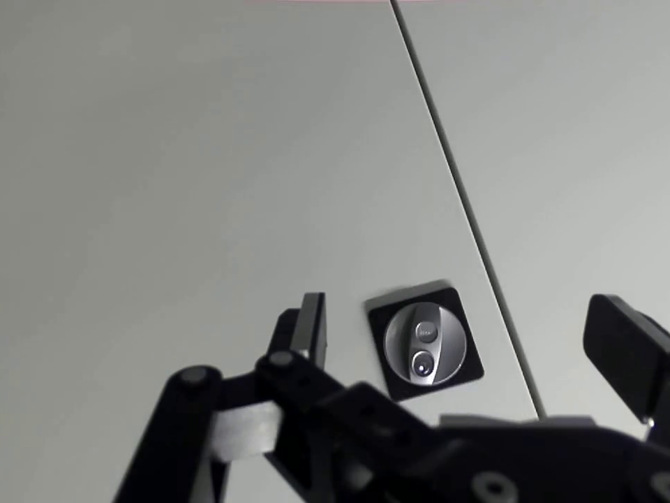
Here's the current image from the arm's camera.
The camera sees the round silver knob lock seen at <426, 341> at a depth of 0.42 metres.
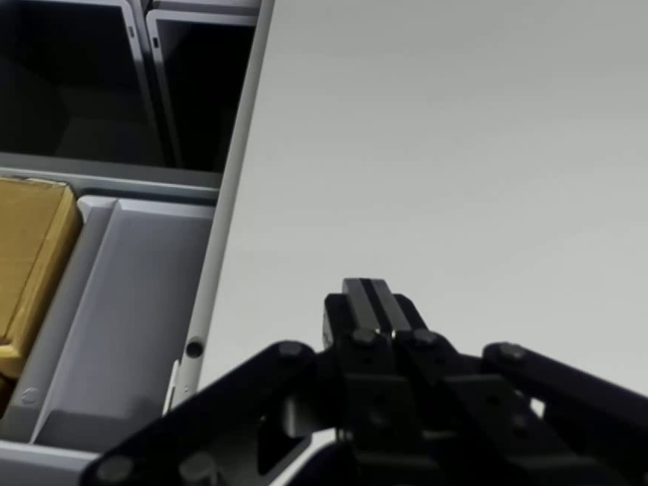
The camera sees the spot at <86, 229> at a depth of 0.57 metres.
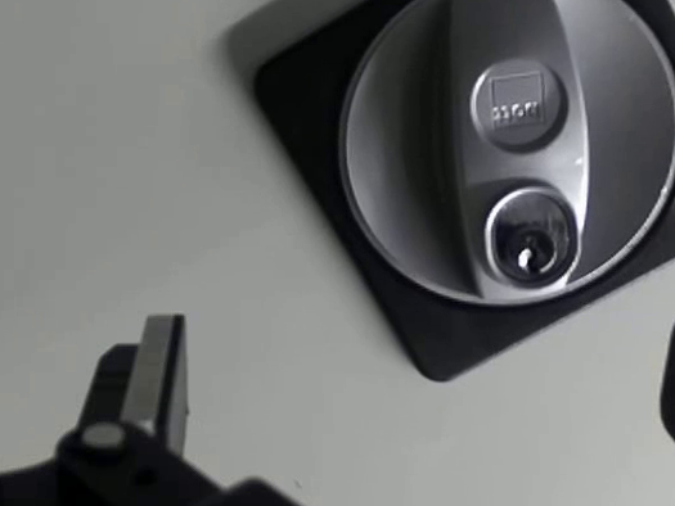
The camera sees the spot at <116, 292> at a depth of 0.20 metres.
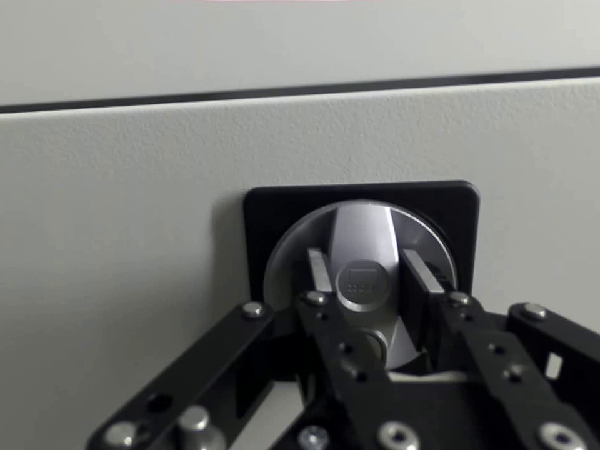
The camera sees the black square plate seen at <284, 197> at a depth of 0.21 metres.
